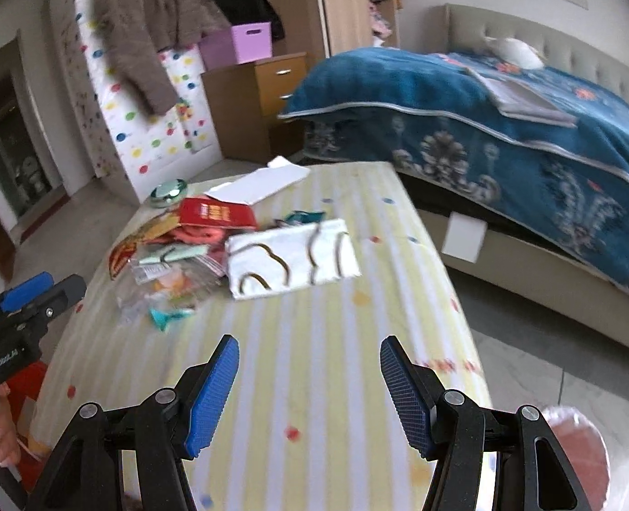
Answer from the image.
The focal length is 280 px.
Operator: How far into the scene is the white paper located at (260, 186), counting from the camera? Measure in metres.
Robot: 0.386 metres
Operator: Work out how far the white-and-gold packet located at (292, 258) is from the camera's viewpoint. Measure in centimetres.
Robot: 25.4 centimetres
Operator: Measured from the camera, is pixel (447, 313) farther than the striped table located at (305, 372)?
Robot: yes
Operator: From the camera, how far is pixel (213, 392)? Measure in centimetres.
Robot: 8.4 centimetres
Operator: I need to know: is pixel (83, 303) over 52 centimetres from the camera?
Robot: no
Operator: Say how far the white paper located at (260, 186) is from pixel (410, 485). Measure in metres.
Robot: 0.382 metres
